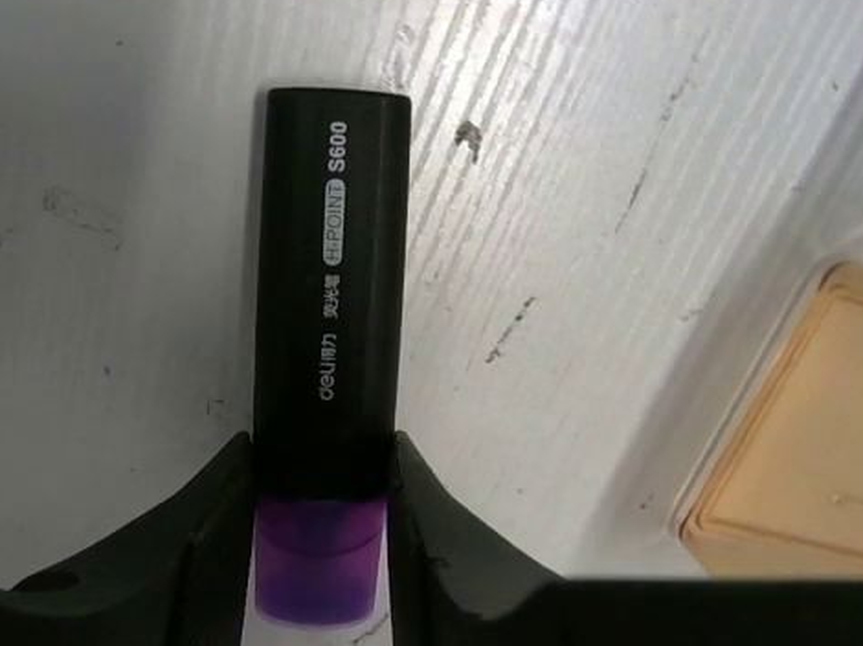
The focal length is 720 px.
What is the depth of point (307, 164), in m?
0.12
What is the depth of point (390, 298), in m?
0.13
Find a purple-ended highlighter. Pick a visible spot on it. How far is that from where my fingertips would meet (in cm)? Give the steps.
Where the fingertips would meet: at (320, 447), depth ≈ 14.9 cm
Purple-ended highlighter: at (336, 144), depth ≈ 12.1 cm
Forward = object depth − fingertip depth = 12.1 − 14.9 = -2.8 cm
Right of the fingertips ≈ 0.4 cm
Down from the fingertips ≈ -5.4 cm
Total distance = √(forward² + right² + down²) = √((-2.8)² + 0.4² + (-5.4)²) = 6.1 cm
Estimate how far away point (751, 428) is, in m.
0.16
